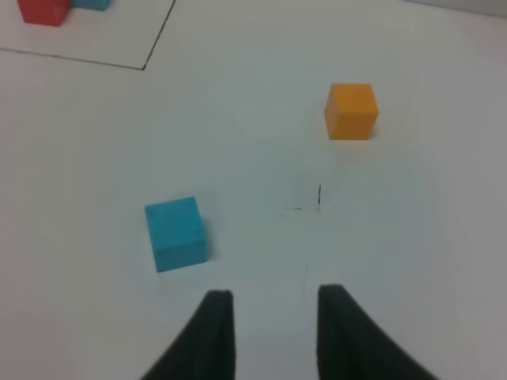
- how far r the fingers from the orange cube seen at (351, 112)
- 14.1 in.
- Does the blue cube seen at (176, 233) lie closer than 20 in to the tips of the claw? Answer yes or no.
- Yes.
